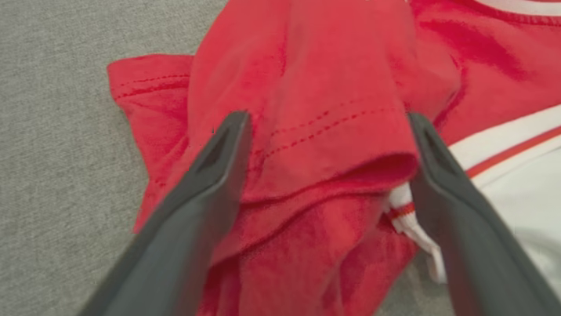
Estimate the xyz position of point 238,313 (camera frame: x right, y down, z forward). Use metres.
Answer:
(-0.010, 0.037, 0.100)

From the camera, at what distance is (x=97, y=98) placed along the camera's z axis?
0.178 meters

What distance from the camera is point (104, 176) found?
15.7cm

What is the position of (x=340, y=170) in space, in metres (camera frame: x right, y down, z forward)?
(0.014, 0.003, 0.090)

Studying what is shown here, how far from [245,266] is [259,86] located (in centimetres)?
5.5

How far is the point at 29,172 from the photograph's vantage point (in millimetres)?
158

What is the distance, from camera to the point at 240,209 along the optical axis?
0.100m

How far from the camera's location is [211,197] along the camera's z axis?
8.2 cm

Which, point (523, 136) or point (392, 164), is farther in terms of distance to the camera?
point (523, 136)

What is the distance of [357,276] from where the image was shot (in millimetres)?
116

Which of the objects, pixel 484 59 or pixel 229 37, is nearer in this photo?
pixel 229 37

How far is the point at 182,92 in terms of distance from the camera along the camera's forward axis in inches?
6.40

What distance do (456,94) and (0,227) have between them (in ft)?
0.598

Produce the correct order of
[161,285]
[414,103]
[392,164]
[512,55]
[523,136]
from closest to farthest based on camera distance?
[161,285] → [392,164] → [414,103] → [523,136] → [512,55]

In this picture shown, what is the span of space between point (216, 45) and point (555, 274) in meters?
0.145

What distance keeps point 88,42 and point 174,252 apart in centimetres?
16.8

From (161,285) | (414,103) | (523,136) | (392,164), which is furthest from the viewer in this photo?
(523,136)

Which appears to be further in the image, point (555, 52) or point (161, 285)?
point (555, 52)

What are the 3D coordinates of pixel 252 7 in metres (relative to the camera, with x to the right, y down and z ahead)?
(-0.012, -0.062, 0.153)

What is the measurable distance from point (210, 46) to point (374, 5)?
0.219ft

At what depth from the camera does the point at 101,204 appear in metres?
0.151

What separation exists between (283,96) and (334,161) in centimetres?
2.7

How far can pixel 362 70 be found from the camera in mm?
101
